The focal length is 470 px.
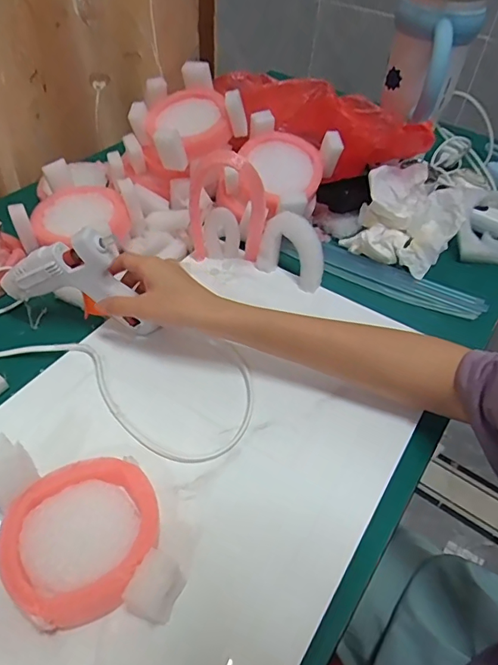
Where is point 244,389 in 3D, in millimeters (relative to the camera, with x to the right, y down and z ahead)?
(-4, 51, 418)

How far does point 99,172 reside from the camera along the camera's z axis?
625 mm

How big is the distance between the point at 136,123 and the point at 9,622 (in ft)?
1.620

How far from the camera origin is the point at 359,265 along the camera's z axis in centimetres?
55.6

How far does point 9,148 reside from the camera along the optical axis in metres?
0.615

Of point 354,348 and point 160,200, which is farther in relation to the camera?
point 160,200

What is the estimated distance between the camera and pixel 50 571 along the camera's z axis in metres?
0.283

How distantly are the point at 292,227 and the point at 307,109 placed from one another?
183 mm

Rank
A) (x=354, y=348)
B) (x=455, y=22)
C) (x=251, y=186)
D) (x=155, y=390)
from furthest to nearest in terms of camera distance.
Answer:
(x=455, y=22) > (x=251, y=186) > (x=155, y=390) > (x=354, y=348)

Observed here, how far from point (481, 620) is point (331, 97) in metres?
0.581

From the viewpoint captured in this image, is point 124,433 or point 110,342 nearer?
point 124,433

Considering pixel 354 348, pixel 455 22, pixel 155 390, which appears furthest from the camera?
pixel 455 22

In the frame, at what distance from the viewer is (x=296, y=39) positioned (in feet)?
4.089

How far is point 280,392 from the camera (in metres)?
0.419

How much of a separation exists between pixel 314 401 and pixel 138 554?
0.193m

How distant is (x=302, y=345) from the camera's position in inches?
15.16

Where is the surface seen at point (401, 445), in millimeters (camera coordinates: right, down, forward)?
(125, 92, 382)

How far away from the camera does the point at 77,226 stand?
19.96 inches

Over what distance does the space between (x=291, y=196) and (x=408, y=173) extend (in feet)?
0.494

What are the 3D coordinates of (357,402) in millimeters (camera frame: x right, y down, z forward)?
(97, 63, 419)

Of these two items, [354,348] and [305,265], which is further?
[305,265]

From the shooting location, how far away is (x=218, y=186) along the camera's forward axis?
562 millimetres

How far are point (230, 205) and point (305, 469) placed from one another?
324 mm
